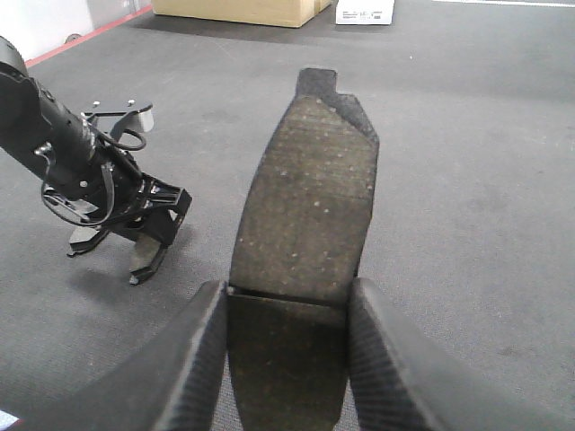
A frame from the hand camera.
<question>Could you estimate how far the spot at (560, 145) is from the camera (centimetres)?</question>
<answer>64.3 centimetres</answer>
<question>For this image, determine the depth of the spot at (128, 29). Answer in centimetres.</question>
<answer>120.0 centimetres</answer>
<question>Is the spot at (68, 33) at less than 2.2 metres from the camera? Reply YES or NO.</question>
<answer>YES</answer>
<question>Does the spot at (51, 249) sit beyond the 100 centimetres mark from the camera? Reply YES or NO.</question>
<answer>NO</answer>
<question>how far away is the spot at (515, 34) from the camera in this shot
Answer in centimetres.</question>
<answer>102.8 centimetres</answer>
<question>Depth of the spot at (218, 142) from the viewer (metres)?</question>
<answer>0.695 metres</answer>
